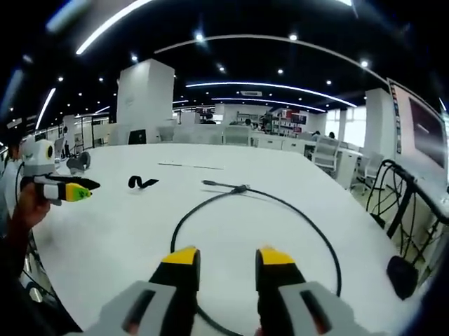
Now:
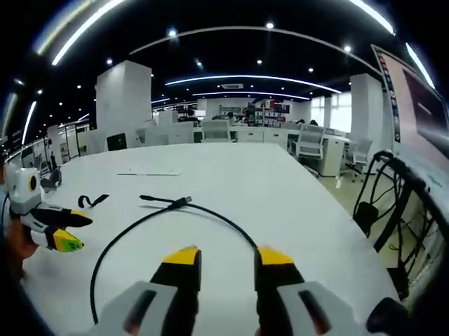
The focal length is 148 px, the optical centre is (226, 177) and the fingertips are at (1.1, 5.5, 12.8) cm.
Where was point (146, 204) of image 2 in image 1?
[207, 188]
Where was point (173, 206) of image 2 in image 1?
[236, 191]
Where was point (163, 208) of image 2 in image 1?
[226, 193]
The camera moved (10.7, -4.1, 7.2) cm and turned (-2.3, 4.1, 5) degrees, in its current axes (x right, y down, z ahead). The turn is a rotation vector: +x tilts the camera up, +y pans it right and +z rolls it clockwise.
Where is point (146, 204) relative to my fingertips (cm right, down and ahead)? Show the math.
In image 1: (207, 188)
Lens distortion: too large to triangulate
Depth ≈ 30.4 cm
Right of the camera ≈ -18.6 cm
Down from the camera ≈ 6.1 cm
From the fingertips = (right, down, depth) − fingertips = (-18.6, 6.1, 30.4) − (1.1, 5.5, 12.8) = (-19.7, 0.6, 17.6) cm
Between the fingers? no
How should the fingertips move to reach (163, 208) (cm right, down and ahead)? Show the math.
In image 1: (226, 193)
Lens distortion: too large to triangulate
Depth ≈ 27.8 cm
Right of the camera ≈ -12.8 cm
Down from the camera ≈ 6.3 cm
From the fingertips = (right, down, depth) − fingertips = (-12.8, 6.3, 27.8) − (1.1, 5.5, 12.8) = (-13.9, 0.8, 15.0) cm
Between the fingers? no
